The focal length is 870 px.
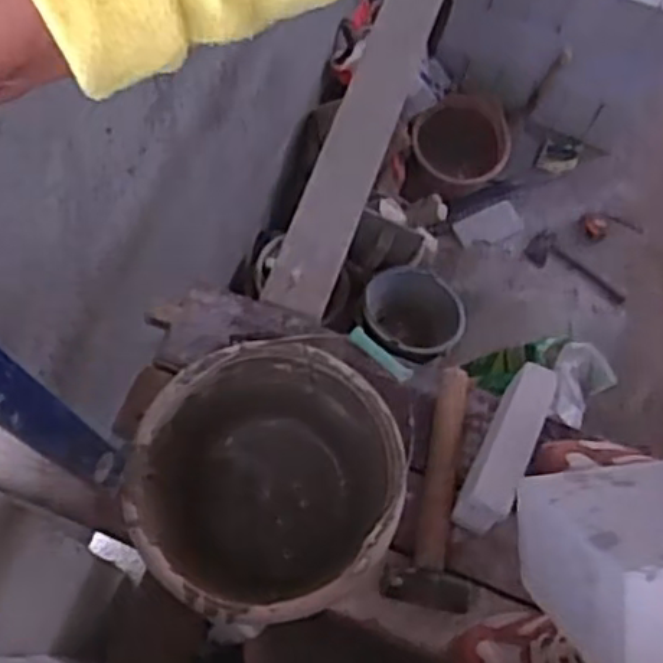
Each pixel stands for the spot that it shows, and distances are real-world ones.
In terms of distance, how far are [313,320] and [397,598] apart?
1.216 feet

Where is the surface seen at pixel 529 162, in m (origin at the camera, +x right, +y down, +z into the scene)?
(0.613, -0.525, 2.690)

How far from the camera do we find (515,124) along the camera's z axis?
2.489 meters

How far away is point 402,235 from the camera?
2088 mm

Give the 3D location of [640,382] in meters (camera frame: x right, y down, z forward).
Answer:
(0.855, 0.141, 2.432)

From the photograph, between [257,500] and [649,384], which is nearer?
[257,500]

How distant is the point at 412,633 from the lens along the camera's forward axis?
104.1cm

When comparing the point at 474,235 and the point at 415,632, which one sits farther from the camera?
the point at 474,235

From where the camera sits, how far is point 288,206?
2294 millimetres

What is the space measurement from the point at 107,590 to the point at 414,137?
1.385 metres

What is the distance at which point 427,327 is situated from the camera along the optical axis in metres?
2.248

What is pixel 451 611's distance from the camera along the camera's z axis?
104.3cm

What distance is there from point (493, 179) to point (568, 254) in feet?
1.048

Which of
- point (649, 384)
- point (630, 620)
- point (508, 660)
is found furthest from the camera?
point (649, 384)

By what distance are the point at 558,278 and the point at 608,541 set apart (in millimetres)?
2029

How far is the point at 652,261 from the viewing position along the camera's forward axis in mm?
2625

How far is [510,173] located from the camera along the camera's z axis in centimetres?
265.1

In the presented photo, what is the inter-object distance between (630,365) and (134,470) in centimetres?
185.9

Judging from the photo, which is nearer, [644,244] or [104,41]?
[104,41]

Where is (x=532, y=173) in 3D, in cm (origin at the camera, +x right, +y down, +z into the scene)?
(61.7, -48.5, 266.7)

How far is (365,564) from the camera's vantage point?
33.99 inches

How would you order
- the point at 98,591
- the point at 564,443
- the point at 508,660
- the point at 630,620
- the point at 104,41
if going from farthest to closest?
the point at 98,591 > the point at 564,443 > the point at 508,660 > the point at 630,620 > the point at 104,41

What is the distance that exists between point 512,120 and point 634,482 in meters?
1.907
